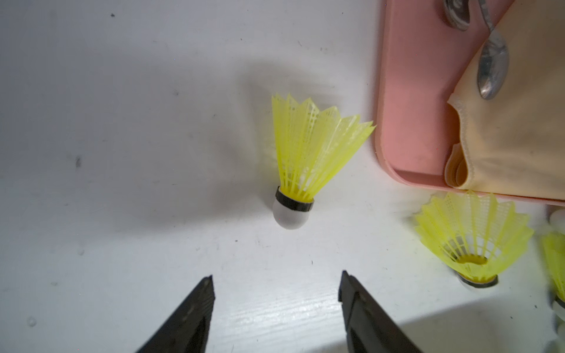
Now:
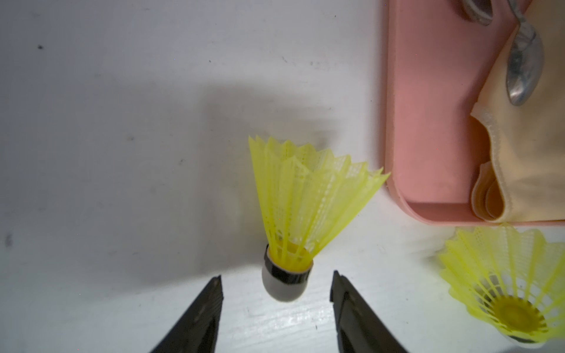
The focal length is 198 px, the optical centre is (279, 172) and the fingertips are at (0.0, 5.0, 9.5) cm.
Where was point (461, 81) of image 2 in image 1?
[441, 75]
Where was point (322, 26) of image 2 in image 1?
[332, 21]
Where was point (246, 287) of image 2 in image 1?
[259, 223]
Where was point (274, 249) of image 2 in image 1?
[286, 183]
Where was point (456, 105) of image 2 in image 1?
[437, 94]
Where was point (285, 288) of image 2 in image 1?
[292, 214]
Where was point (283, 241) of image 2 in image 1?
[293, 174]
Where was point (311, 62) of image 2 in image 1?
[321, 48]
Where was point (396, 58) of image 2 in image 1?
[389, 51]
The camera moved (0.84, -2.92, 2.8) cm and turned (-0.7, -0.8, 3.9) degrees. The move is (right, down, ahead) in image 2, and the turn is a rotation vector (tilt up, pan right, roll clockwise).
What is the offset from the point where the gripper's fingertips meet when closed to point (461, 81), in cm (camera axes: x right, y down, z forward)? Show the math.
In image 1: (441, 75)
Lens distortion: small
With the camera's turn undone = (441, 75) rotated by (0.7, 0.8, -3.9) degrees = (440, 60)
Shift in x = 440 - 461 = -21 px
Pixels from centre = 440 - 279 = 161 px
Depth = (focal length × move right - pixels from centre × move ahead) / shift = (198 × 0.84 - 161 × 2.8) / (-21) = (166.32 - 450.8) / (-21) = -284.48 / (-21) = 13.5 cm
Right of the camera ≈ 12.4 cm
Down from the camera ≈ -5.9 cm
From the fingertips = (right, down, depth) - fingertips = (12.4, -5.9, 13.5) - (0.0, 5.0, 9.5) = (12.4, -10.9, 4.0) cm
Between the fingers? no
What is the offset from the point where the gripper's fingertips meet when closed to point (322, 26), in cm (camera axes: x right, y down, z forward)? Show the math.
In image 1: (332, 21)
Lens distortion: small, but non-square pixels can throw off triangulation
Depth by eye ≈ 12.1 cm
Right of the camera ≈ 2.6 cm
Down from the camera ≈ -8.4 cm
From the fingertips = (right, down, depth) - fingertips = (2.6, -8.4, 12.1) - (0.0, 5.0, 9.5) = (2.6, -13.4, 2.6) cm
Between the fingers? no
